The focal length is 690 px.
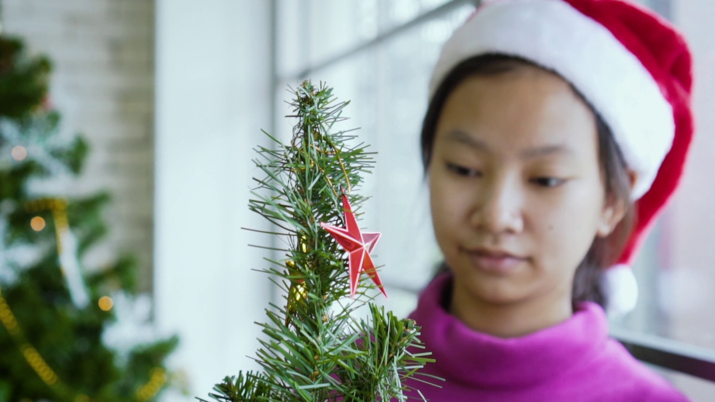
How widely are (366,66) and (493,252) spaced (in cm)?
183

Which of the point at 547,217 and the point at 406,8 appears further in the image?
the point at 406,8

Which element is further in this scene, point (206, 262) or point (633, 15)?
point (206, 262)

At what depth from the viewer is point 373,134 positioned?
7.53 feet

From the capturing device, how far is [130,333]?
225cm

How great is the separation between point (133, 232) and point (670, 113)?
274 centimetres

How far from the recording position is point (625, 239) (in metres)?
0.84

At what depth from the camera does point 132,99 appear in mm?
3129

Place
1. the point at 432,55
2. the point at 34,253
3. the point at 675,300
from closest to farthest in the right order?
1. the point at 675,300
2. the point at 432,55
3. the point at 34,253

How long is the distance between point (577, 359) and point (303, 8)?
2.54 meters

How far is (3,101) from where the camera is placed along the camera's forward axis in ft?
6.43

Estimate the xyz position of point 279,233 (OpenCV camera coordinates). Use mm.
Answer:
(-38, 16, 332)

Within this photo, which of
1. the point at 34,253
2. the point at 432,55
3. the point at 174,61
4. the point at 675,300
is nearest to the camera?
the point at 675,300

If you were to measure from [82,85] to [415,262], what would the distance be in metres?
1.81

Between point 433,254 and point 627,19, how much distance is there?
1.23 meters

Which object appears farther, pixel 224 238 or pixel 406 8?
pixel 224 238

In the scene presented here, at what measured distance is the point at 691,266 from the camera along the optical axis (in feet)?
3.47

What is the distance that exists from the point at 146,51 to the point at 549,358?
2.83 m

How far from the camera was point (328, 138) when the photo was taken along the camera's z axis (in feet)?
1.13

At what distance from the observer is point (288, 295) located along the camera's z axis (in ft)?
1.11

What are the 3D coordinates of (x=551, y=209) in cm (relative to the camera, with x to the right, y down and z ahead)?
(19, 1, 68)

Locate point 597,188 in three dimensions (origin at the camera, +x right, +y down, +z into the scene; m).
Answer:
(0.25, -0.01, 0.73)

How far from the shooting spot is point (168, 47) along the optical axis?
9.55ft
